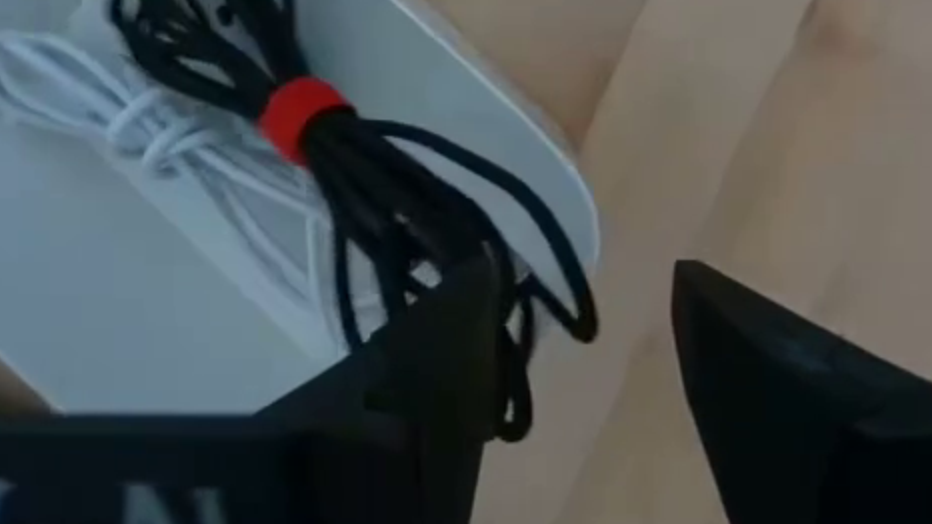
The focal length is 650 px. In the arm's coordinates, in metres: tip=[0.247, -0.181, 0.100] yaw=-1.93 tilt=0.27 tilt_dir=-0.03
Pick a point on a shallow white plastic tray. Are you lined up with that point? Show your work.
Shallow white plastic tray: at (65, 265)
Spot straight below the gripper: (595, 203)
Offset right in the image ≈ -0.163 m
Offset up in the image ≈ -0.015 m
Image right, in the arm's axes = (cos(yaw), sin(yaw)) = (cos(-1.93), sin(-1.93)) = (-0.352, -0.936)
Image up, in the arm's axes = (-sin(yaw), cos(yaw)) = (0.936, -0.352)
Move = offset right × image right + offset up × image up = -0.163 × (-0.352, -0.936) + (-0.015) × (0.936, -0.352) = (0.043, 0.158) m
New position = tip + move = (0.247, -0.181) + (0.043, 0.158) = (0.290, -0.023) m
Distance to move = √(0.043² + 0.158²) = 0.164 m
Lined up (within 0.02 m)? 0.164 ≥ 0.02, so no
